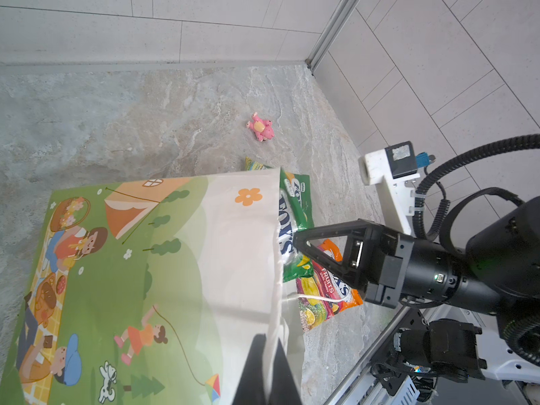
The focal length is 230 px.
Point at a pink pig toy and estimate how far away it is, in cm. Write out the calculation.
Location: (261, 127)
Endpoints: (250, 121), (273, 136)
Size in pixels = √((273 - 250)² + (136 - 121)²) = 27 px
True size ≈ 6.3 cm
Depth = focal length × true size / size in pixels = 230 × 6.3 / 27 = 53.7 cm
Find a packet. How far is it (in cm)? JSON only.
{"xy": [322, 284], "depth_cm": 42.1}
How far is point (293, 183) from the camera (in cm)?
52.4
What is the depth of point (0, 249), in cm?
28.8
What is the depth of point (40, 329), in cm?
20.9
